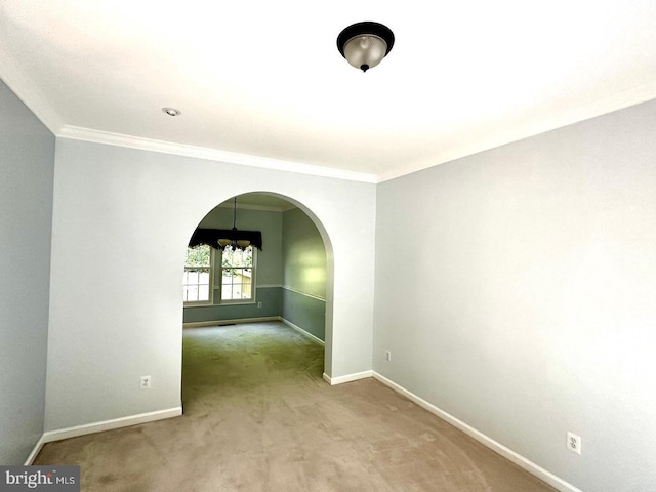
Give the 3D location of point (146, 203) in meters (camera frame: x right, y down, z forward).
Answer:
(-1.67, -0.39, 2.94)

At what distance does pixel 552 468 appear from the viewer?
7.36ft

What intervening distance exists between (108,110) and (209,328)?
513 cm

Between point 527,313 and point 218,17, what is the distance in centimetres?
271

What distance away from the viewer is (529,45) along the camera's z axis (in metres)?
1.50

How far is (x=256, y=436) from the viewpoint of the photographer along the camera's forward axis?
2742 mm

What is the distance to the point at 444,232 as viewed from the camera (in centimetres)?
319

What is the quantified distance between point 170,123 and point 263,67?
1.21 m

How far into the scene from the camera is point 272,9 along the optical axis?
1.30 metres

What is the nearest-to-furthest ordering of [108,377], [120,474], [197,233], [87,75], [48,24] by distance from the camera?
[48,24] < [87,75] < [120,474] < [108,377] < [197,233]

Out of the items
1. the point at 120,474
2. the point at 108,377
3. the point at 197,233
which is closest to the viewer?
the point at 120,474

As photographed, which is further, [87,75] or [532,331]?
[532,331]

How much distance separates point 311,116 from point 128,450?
294 centimetres

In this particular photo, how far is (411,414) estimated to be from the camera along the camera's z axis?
3158 mm

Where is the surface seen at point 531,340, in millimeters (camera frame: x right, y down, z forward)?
(1536, 716, 2412)

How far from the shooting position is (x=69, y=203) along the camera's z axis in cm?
266

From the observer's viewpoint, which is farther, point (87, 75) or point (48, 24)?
point (87, 75)

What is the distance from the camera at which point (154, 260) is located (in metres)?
2.98

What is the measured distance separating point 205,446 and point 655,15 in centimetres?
368

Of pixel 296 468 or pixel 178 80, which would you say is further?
pixel 296 468

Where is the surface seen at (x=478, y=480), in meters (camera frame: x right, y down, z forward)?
(1.07, 1.66, 2.27)

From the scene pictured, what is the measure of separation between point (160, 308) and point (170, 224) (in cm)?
79

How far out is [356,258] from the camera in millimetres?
4039
